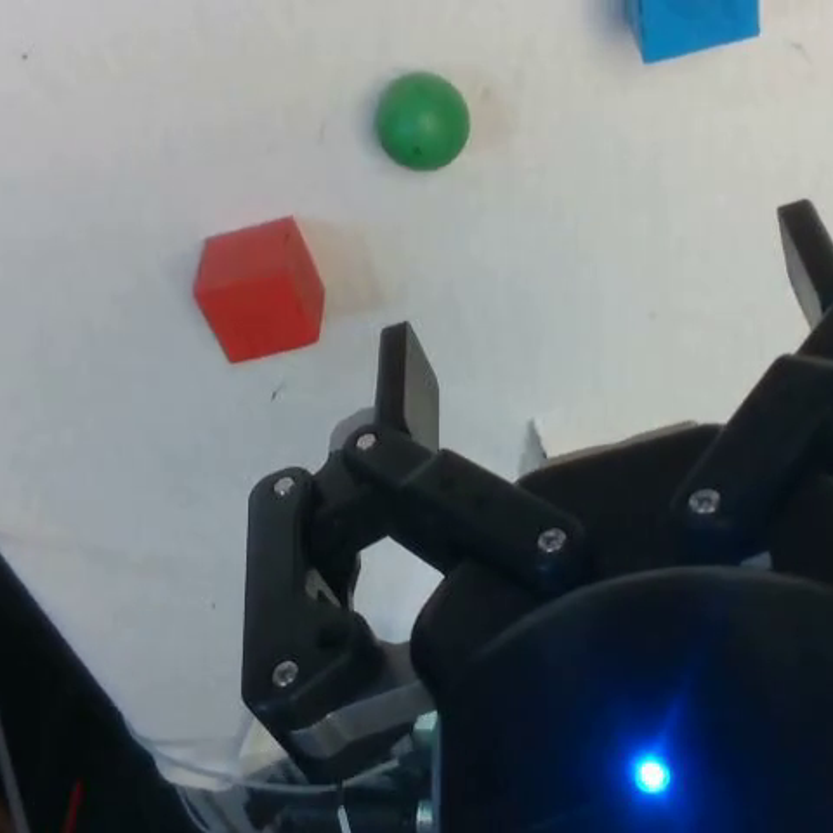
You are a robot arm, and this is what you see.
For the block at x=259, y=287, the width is 6.7 centimeters.
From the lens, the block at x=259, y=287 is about 52.1 centimeters away.
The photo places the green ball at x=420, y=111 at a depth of 47.7 centimeters.
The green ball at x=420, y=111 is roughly 4.3 centimeters across.
